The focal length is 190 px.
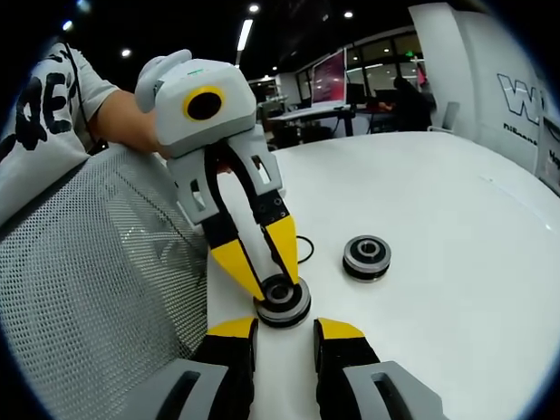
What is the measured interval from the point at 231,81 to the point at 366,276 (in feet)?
0.56

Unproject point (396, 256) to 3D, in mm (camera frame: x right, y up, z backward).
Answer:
(111, -43, -154)

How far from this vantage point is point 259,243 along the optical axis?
213 millimetres

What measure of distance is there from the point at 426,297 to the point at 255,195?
0.522 ft

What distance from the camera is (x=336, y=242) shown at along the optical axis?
0.19m

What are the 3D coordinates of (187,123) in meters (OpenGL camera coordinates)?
(-0.062, 0.058, -0.107)

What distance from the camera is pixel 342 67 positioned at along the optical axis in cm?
50.8

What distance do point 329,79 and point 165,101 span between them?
0.75 metres

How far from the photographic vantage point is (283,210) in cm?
13.5

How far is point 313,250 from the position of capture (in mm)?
186

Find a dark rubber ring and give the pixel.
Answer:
[282, 300]

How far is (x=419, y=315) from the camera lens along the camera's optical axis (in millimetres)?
98

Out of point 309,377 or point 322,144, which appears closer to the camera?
point 309,377

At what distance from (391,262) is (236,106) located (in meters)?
0.18

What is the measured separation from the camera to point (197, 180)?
0.442 feet

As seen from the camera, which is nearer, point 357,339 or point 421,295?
point 357,339

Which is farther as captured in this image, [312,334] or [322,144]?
[322,144]

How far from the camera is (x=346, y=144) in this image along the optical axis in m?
0.54
